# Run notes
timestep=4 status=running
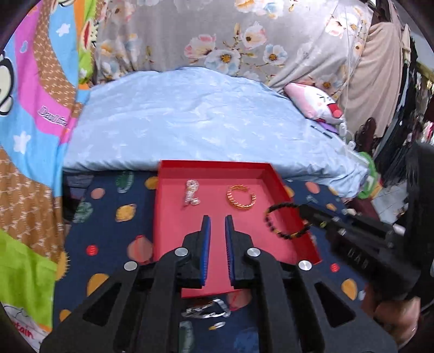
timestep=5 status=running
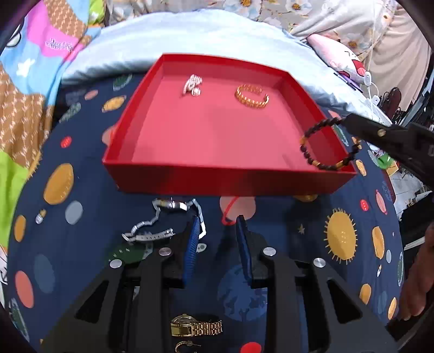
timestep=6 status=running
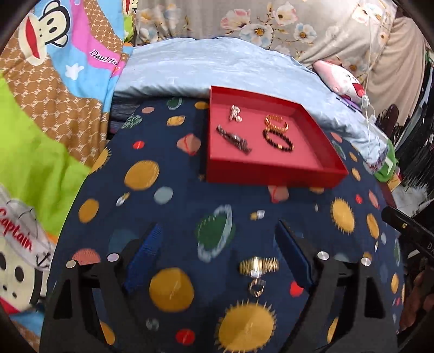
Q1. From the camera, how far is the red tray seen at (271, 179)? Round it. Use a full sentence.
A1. Measured from the camera, the red tray seen at (271, 179) is 23 centimetres away.

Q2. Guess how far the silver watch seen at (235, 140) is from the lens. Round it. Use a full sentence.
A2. The estimated depth of the silver watch seen at (235, 140) from the camera is 29 centimetres.

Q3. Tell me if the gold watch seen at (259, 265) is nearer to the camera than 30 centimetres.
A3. Yes.

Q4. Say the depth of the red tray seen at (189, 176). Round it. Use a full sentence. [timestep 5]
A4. The estimated depth of the red tray seen at (189, 176) from the camera is 12 centimetres.

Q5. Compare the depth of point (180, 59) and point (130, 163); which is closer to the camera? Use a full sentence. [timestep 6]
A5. Measured from the camera, the closer of point (180, 59) and point (130, 163) is point (130, 163).

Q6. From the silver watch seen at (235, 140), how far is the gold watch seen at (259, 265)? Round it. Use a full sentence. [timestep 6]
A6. The gold watch seen at (259, 265) lies at a distance from the silver watch seen at (235, 140) of about 21 centimetres.

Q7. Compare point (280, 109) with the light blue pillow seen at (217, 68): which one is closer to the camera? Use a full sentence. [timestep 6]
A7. Of point (280, 109) and the light blue pillow seen at (217, 68), the lower depth value goes to point (280, 109).

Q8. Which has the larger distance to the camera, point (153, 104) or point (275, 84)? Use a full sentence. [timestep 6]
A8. Comparing point (153, 104) with point (275, 84), the object at greater depth is point (275, 84).

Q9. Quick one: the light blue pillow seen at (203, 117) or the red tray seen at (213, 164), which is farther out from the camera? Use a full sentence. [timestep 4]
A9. Checking the red tray seen at (213, 164) against the light blue pillow seen at (203, 117), the farther from the camera turns out to be the light blue pillow.

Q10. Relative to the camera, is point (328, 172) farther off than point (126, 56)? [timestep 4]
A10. No.

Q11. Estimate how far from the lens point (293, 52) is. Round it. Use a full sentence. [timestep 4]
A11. The camera depth at point (293, 52) is 79 centimetres.

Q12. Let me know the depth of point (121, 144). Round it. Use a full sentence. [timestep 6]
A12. The distance between the lens and point (121, 144) is 26 centimetres.

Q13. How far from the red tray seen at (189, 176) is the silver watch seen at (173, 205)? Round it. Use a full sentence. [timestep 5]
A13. Measured point to point, the silver watch seen at (173, 205) and the red tray seen at (189, 176) are 4 centimetres apart.

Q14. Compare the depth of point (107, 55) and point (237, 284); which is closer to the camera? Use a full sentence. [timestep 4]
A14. Of point (107, 55) and point (237, 284), nearest the camera position is point (237, 284).

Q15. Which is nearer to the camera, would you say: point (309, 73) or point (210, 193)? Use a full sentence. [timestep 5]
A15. For point (309, 73) versus point (210, 193), closer to the camera is point (210, 193).

